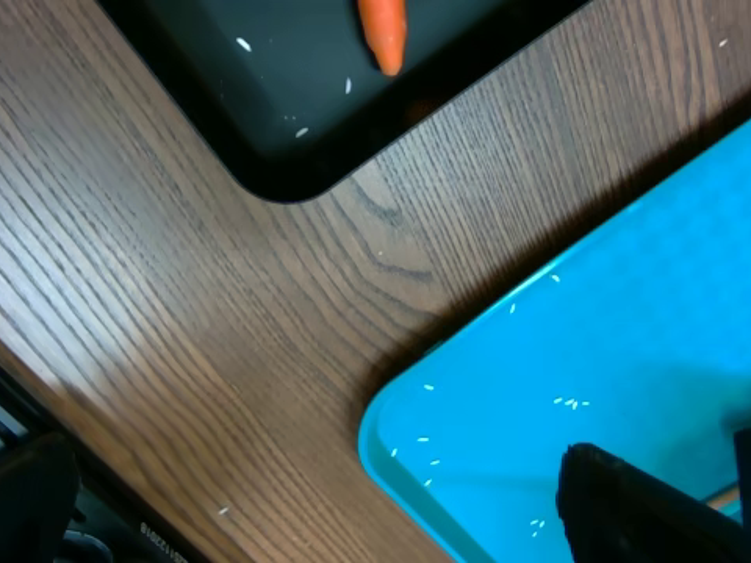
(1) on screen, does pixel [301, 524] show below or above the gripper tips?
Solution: below
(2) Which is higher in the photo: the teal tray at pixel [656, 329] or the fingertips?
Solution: the teal tray at pixel [656, 329]
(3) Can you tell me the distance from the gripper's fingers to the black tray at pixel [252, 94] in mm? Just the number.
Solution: 161
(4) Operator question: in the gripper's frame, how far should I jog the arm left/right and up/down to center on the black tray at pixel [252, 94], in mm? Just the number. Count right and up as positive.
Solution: (-27, +50)
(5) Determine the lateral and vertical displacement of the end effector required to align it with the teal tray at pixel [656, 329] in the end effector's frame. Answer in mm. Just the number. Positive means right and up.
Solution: (+193, -78)
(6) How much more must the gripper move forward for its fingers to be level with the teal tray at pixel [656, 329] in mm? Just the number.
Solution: 177
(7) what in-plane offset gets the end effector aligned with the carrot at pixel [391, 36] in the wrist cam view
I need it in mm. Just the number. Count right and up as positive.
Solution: (+28, +72)
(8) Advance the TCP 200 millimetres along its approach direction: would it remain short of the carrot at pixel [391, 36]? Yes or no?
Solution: no
